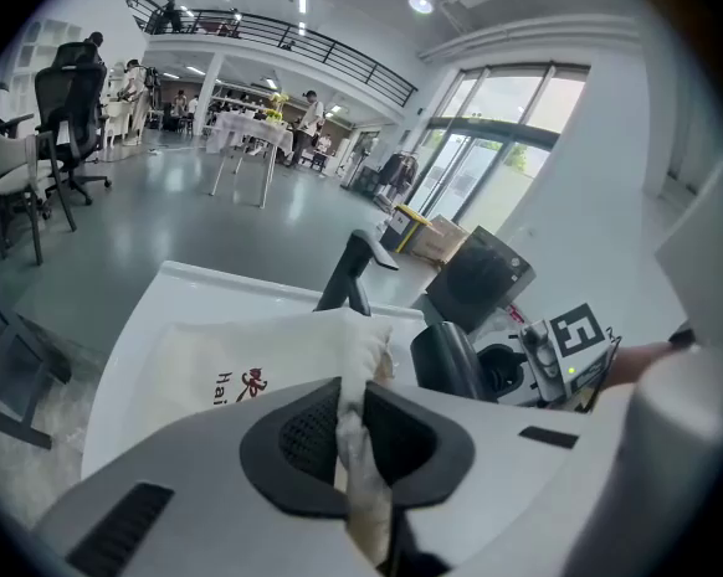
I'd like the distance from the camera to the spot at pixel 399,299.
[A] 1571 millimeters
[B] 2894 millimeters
[A]
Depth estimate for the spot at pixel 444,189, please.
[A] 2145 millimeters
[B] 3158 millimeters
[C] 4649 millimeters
[B]
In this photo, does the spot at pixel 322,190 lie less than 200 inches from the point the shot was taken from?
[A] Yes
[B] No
[A]
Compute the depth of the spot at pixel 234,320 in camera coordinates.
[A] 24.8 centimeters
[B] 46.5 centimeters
[A]
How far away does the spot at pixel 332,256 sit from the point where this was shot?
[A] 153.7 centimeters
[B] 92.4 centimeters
[A]
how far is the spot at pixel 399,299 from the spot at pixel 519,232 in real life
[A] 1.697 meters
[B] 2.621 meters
[A]
